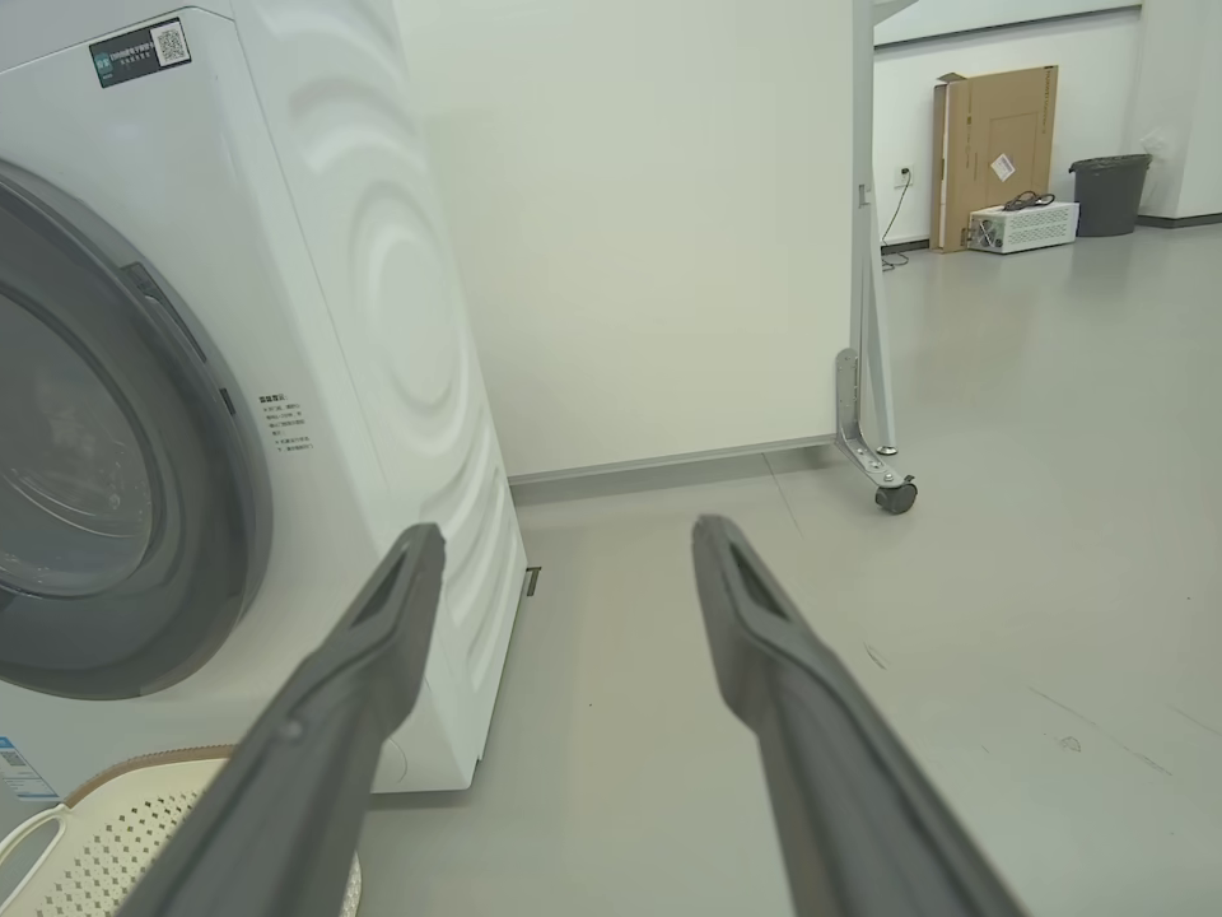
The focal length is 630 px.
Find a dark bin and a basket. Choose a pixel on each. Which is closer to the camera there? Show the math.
Dark bin: pixel (1108, 191), depth ≈ 242.5 cm
Basket: pixel (127, 828), depth ≈ 57.9 cm
Compare the depths: 57.9 < 242.5
Answer: basket
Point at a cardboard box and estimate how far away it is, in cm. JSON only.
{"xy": [1001, 154], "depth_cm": 232.0}
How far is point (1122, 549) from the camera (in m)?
0.788
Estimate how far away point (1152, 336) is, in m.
1.389
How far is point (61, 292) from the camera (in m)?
0.406
